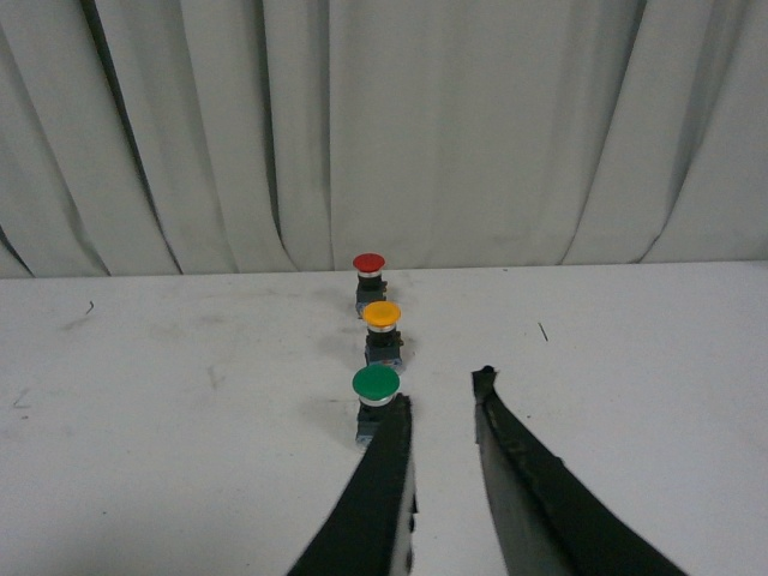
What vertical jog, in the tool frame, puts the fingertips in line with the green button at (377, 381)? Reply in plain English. The up/down offset of the green button at (377, 381) from the tool axis, in the gripper's frame, is 0.187 m down.
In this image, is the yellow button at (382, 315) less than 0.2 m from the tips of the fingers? No.
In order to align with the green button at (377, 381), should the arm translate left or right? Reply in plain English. My answer: left.
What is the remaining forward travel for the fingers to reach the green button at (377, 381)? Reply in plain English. About 0.226 m along the axis.
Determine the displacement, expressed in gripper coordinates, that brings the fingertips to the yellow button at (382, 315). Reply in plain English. You'd move 0.012 m to the left, 0.187 m down and 0.326 m forward.
